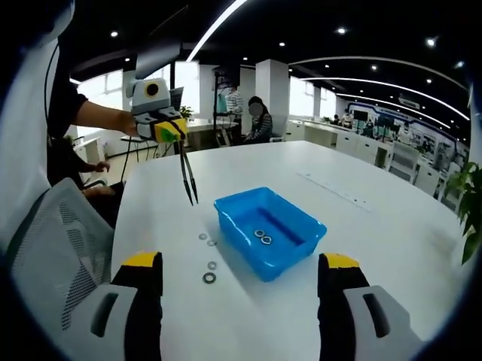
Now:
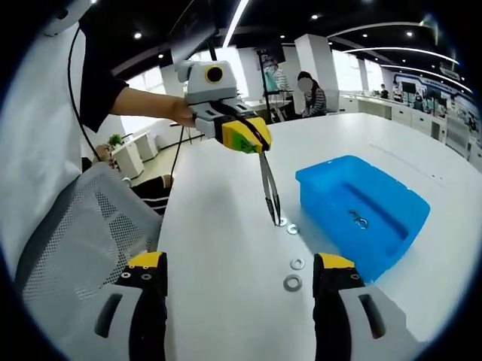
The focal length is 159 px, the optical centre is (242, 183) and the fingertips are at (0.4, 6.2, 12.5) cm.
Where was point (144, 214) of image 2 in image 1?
[100, 225]
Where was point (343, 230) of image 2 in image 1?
[248, 245]
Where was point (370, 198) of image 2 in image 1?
[279, 221]
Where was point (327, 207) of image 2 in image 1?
[236, 229]
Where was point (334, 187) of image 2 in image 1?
[248, 212]
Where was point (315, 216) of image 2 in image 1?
[227, 235]
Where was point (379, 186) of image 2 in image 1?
[285, 212]
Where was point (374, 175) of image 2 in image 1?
[281, 204]
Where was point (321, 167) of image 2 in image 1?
[237, 196]
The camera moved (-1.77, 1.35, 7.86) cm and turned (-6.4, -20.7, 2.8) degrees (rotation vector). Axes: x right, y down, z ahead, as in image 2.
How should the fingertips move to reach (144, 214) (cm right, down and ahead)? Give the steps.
In image 1: (100, 225)
Lens distortion: too large to triangulate
Depth by eye ≈ 23.8 cm
Right of the camera ≈ -17.1 cm
Down from the camera ≈ 5.4 cm
Offset = (right, down, depth) − fingertips = (-17.1, 5.4, 23.8) − (0.4, 6.2, 12.5) = (-17.5, -0.8, 11.3) cm
Is that point where the fingertips would close? no
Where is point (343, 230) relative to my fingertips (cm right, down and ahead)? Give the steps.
In image 1: (248, 245)
Lens distortion: too large to triangulate
Depth by eye ≈ 13.1 cm
Right of the camera ≈ 10.2 cm
Down from the camera ≈ 4.7 cm
Offset = (right, down, depth) − fingertips = (10.2, 4.7, 13.1) − (0.4, 6.2, 12.5) = (9.8, -1.5, 0.6) cm
Is that point where the fingertips would close? no
